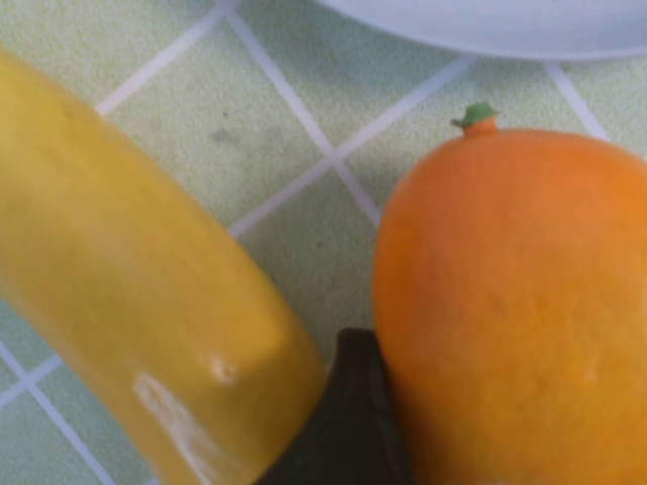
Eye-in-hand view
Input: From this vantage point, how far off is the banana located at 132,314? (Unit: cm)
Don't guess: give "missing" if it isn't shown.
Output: 10.2
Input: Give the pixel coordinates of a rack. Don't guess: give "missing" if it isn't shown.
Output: missing
